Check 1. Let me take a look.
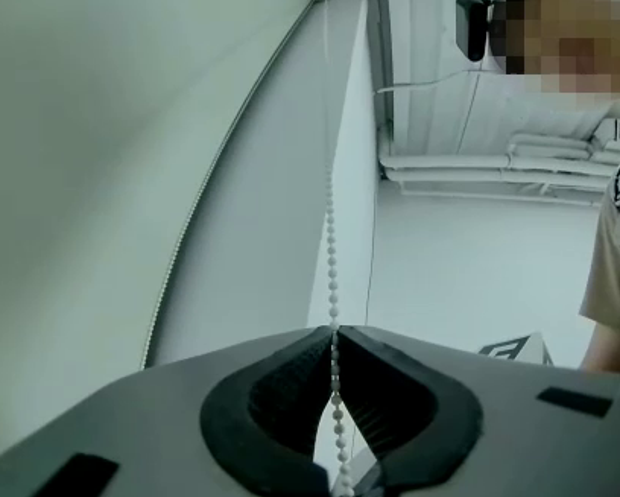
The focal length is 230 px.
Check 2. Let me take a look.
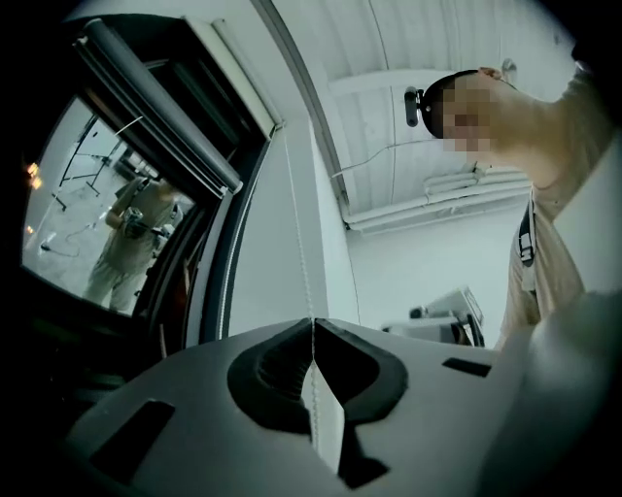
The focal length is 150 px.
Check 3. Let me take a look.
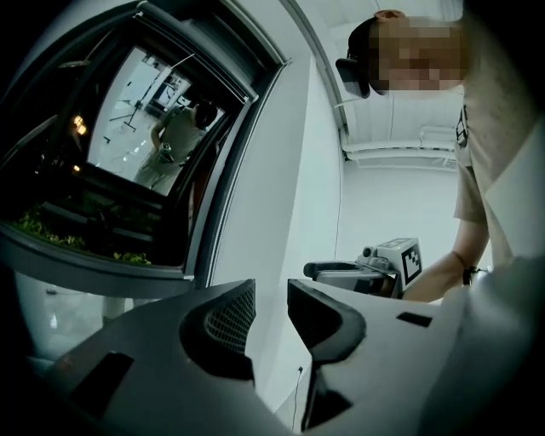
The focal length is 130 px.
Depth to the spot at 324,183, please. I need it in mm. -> 518 mm
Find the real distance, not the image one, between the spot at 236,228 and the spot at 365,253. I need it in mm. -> 324 mm
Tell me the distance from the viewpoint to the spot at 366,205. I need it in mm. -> 1488 mm
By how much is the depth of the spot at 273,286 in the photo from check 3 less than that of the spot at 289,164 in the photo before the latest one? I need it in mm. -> 245 mm
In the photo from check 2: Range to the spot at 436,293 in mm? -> 1349 mm
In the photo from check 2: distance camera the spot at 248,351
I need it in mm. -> 61 mm
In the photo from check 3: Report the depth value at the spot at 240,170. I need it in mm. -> 433 mm
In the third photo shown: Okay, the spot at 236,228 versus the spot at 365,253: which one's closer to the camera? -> the spot at 365,253
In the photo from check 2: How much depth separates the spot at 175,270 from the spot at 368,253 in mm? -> 1497 mm
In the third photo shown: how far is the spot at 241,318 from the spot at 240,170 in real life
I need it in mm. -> 433 mm
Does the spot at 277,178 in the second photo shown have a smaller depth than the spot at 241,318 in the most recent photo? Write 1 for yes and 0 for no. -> 0
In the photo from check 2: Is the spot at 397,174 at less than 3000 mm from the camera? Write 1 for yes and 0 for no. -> 1
